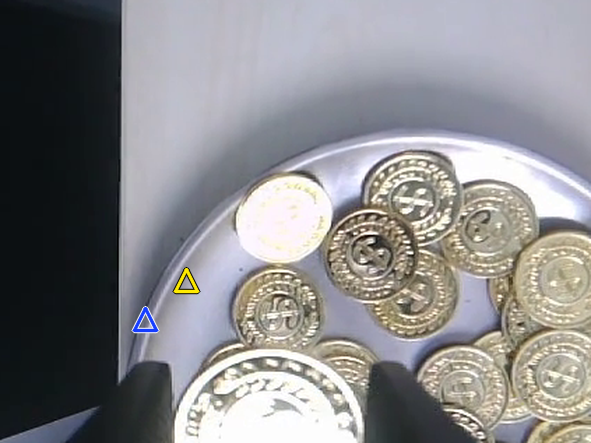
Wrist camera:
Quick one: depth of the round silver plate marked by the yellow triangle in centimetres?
24.2
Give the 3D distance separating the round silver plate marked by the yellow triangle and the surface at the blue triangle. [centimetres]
1.9
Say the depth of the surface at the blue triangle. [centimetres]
23.8
